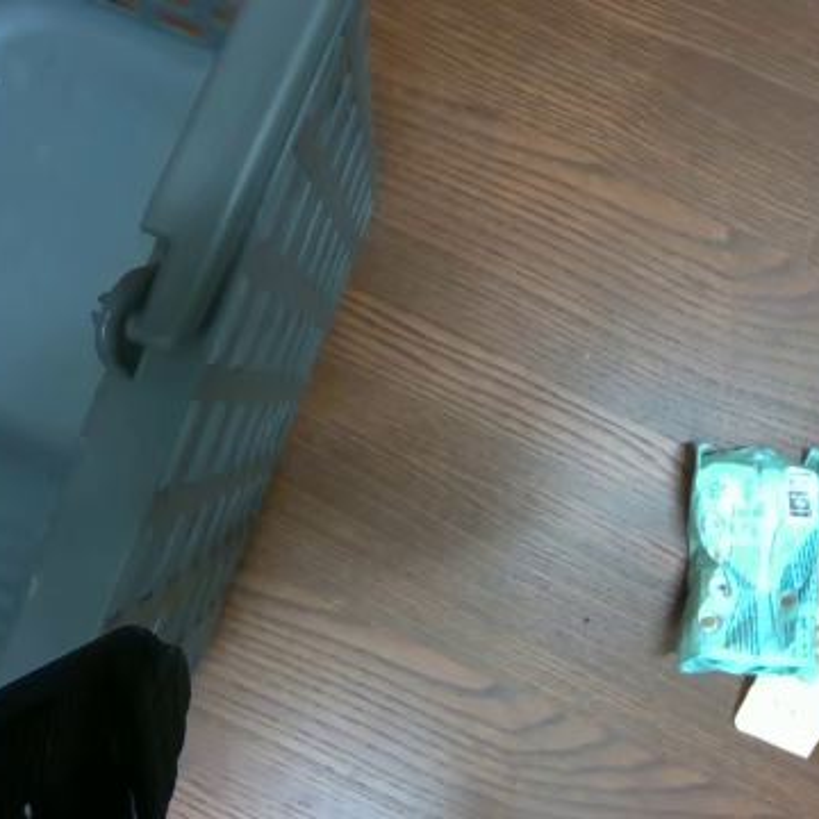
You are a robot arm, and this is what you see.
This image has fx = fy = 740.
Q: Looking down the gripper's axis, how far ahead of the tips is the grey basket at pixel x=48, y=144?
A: Around 332 mm to go.
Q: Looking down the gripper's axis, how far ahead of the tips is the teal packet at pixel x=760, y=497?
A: Around 260 mm to go.
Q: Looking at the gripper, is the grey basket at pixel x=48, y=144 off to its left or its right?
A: Hmm, left.
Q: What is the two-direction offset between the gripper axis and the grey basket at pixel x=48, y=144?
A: It's 245 mm left and 30 mm up in the gripper's frame.
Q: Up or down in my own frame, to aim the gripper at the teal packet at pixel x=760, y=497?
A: It's down in the gripper's frame.
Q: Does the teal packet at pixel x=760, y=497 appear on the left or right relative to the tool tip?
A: My answer: right.
